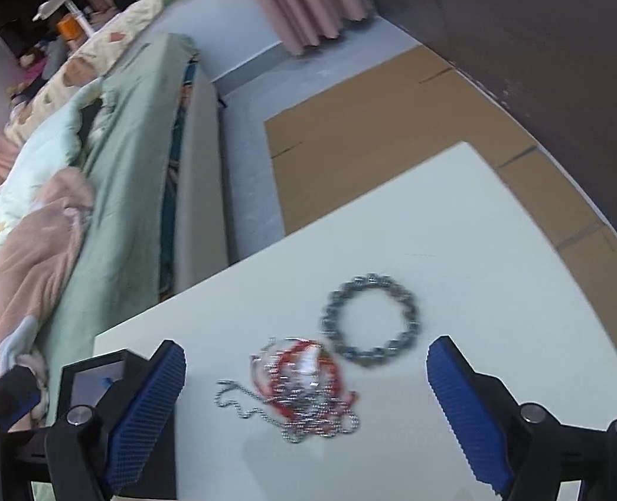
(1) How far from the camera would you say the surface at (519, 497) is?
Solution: 5 centimetres
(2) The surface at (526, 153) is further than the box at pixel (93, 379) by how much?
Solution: 46 centimetres
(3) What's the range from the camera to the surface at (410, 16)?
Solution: 109 centimetres
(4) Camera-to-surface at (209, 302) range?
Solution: 32 centimetres
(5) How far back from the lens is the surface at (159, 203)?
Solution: 68 centimetres
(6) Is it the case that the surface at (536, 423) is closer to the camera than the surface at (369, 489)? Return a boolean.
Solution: true
